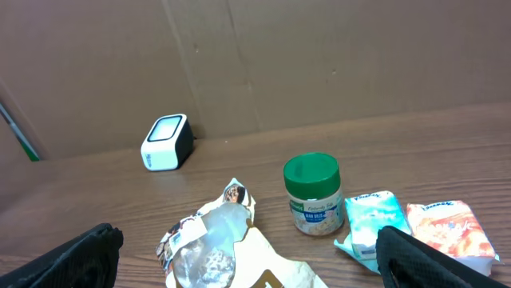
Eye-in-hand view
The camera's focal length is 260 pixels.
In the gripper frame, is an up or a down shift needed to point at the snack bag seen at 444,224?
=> down
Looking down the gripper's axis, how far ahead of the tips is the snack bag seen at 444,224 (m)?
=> approximately 0.110 m
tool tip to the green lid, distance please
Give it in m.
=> approximately 0.217 m
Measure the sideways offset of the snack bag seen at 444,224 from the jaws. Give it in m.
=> right by 0.172 m
